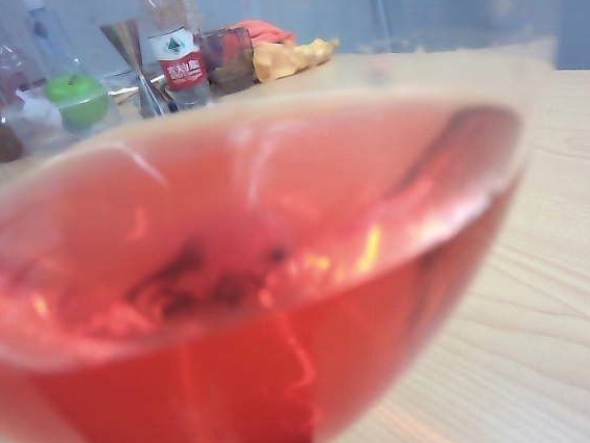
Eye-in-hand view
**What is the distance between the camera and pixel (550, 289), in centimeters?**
20.4 cm

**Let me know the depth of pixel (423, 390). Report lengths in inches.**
7.0 in

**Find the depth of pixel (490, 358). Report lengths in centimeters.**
18.2 cm

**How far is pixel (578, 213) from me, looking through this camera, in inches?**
9.7 in

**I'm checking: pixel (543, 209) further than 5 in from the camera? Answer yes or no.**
yes

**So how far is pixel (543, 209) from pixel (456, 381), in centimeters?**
12.9 cm

